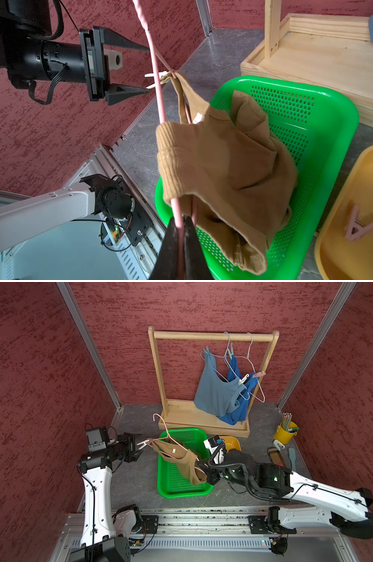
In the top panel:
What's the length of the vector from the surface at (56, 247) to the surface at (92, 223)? Roughly 14.9cm in a straight line.
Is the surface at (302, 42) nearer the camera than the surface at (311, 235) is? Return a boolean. False
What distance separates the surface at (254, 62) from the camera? 51.7cm, roughly.
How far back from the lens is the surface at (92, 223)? About 48.9cm.
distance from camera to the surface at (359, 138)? Its depth is about 34.7cm.
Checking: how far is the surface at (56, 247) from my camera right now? 49.6cm, roughly.
